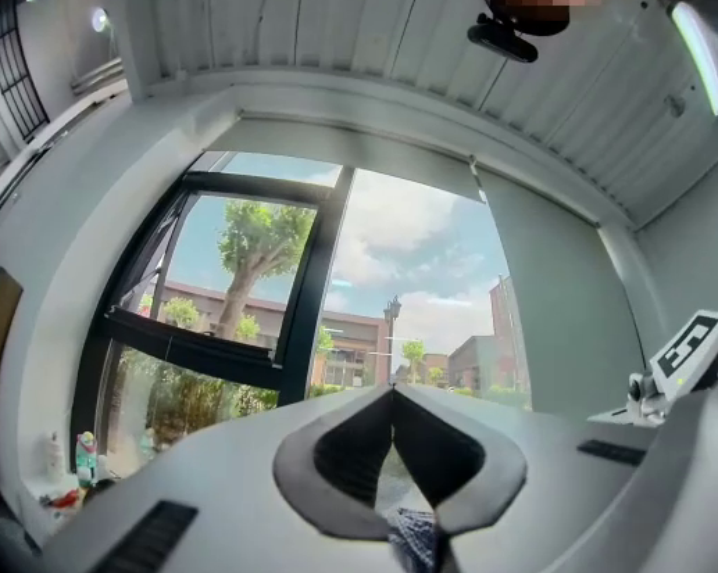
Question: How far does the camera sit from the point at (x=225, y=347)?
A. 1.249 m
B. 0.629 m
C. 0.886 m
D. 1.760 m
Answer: B

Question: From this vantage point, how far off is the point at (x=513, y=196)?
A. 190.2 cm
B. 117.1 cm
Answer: B

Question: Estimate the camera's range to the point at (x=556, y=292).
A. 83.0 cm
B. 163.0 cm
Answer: A

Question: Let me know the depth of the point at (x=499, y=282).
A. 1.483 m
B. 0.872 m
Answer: B

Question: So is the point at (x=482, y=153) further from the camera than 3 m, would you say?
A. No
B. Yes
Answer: A

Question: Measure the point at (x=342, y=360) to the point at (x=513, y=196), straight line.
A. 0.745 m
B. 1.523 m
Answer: B

